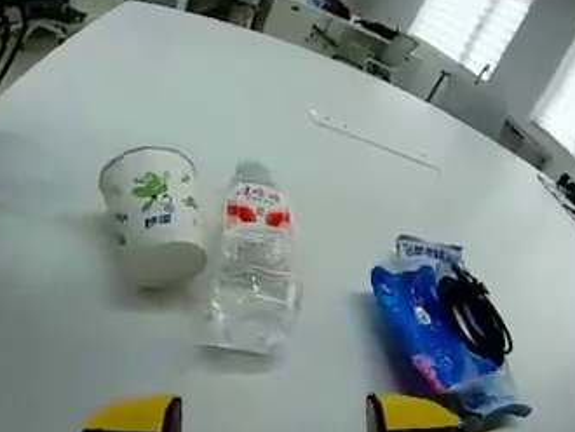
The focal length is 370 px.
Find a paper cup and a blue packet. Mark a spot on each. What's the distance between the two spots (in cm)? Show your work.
Paper cup: pixel (152, 215), depth ≈ 21.1 cm
Blue packet: pixel (438, 331), depth ≈ 28.9 cm
Difference across the image ≈ 23.4 cm
Depth difference = 28.9 - 21.1 = 7.8 cm
Distance = sqrt(difference across the image^2 + depth difference^2) = sqrt(23.4^2 + 7.8^2) = 24.7 cm
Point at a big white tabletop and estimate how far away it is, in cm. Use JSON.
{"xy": [20, 293], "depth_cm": 19.6}
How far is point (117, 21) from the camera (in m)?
0.653
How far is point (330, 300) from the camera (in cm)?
30.0
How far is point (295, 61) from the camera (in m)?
0.847
